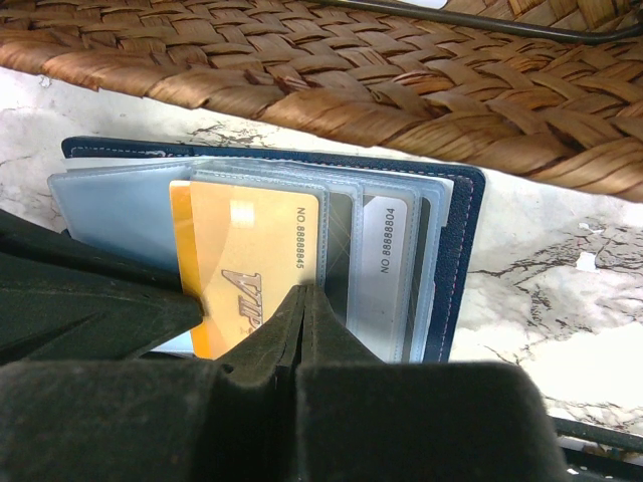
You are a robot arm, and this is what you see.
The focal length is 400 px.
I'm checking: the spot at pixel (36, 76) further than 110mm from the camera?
Yes.
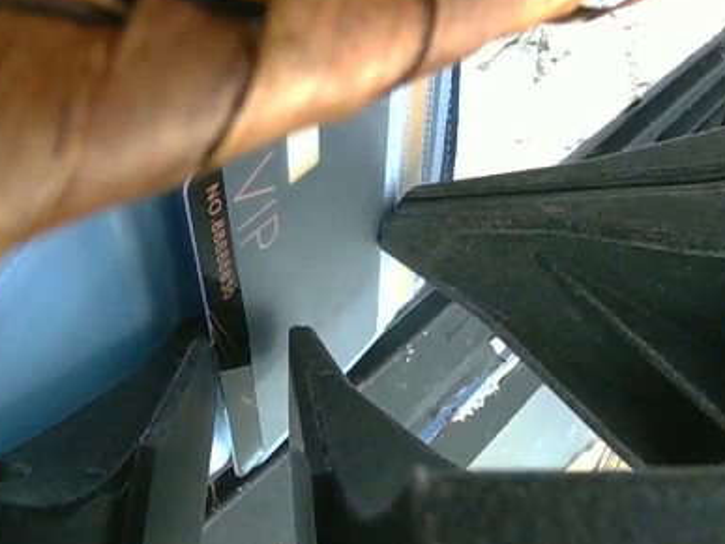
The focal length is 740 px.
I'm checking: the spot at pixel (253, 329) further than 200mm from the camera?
No.
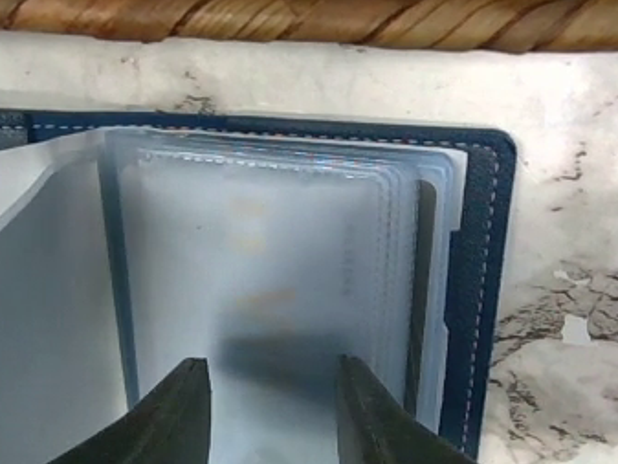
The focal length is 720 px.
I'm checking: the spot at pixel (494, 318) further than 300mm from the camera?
No.
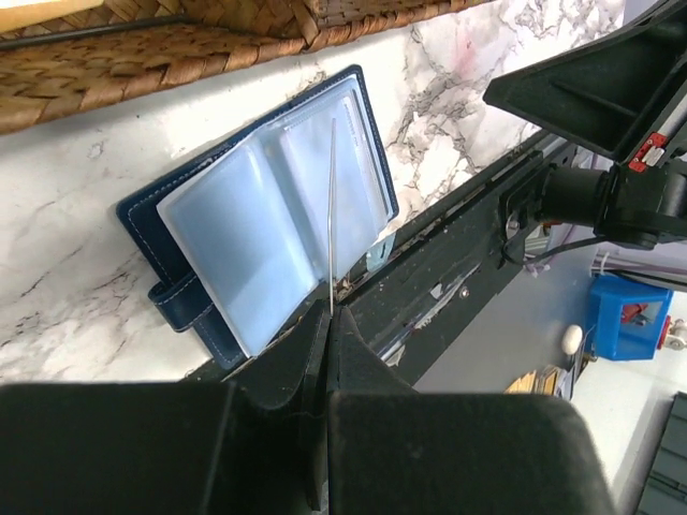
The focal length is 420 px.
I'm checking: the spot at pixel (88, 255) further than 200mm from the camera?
No.
